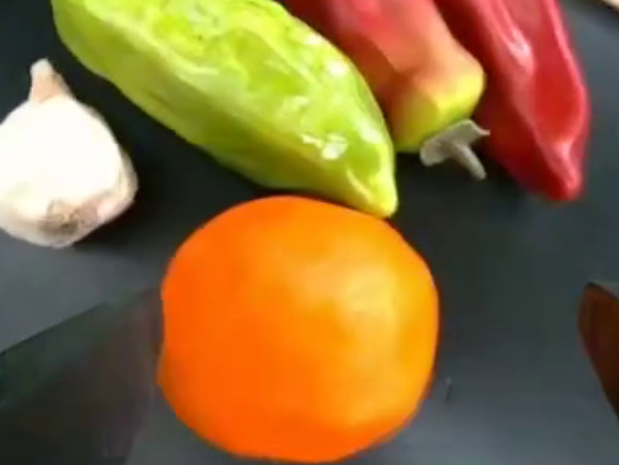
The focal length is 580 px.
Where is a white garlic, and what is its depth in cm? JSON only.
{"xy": [54, 169], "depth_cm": 16.4}
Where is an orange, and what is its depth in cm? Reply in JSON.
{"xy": [302, 329], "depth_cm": 13.1}
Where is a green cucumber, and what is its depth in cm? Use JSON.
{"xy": [222, 66], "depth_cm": 16.3}
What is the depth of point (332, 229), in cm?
14.5
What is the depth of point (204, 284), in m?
0.14
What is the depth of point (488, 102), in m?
0.19
